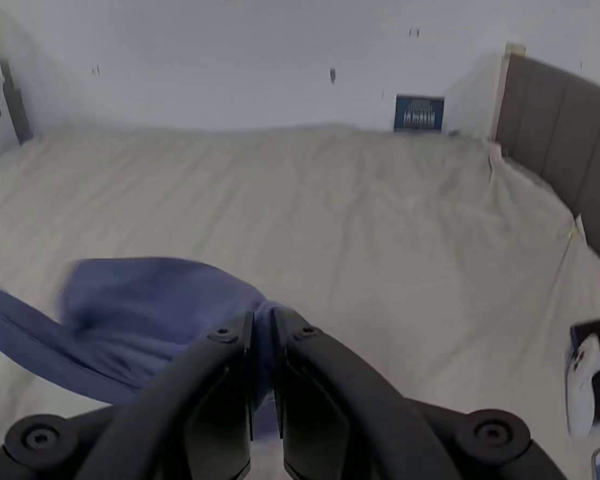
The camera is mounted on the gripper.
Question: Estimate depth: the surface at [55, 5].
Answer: 73.2 cm

